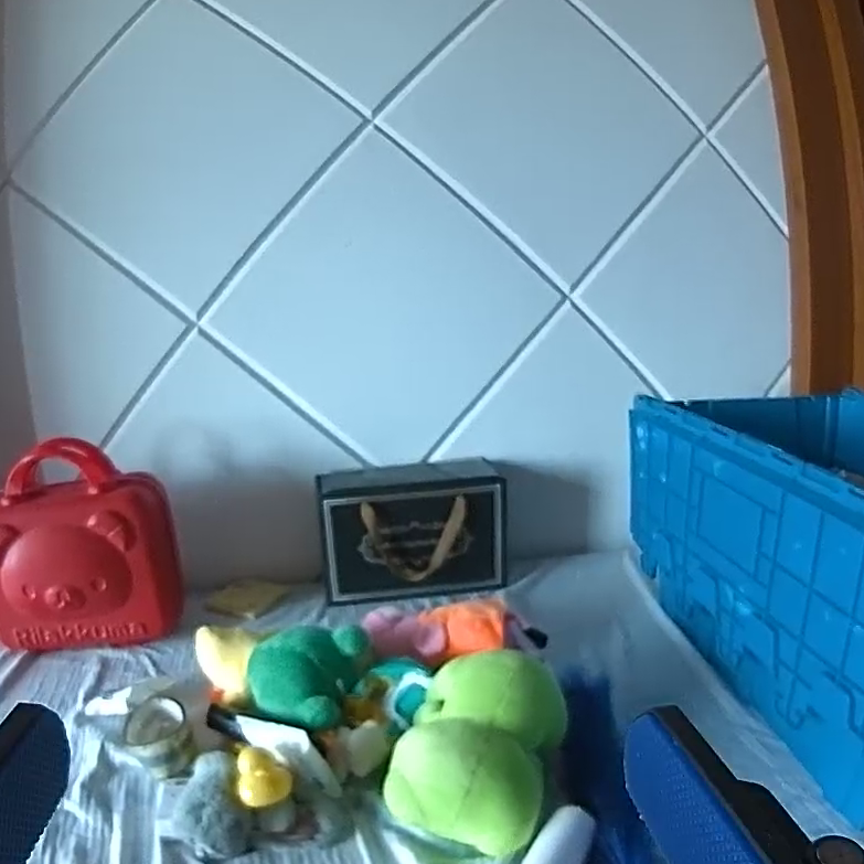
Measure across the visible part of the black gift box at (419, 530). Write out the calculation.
Real size ≈ 27.6 cm
Edge pixels: (322, 539), (505, 523)
Apparent size = √((505 - 322)² + (539 - 523)²) = 184 px
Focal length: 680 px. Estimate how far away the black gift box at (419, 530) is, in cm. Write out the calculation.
Distance = focal length × real size / apparent size = 680 × 27.6 / 184 = 102.0 cm
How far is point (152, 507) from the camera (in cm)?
90.5
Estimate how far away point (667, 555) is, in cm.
77.2
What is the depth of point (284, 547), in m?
1.141
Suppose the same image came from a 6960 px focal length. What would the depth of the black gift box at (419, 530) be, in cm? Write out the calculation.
Distance = focal length × real size / apparent size = 6960 × 27.6 / 184 = 1044.0 cm
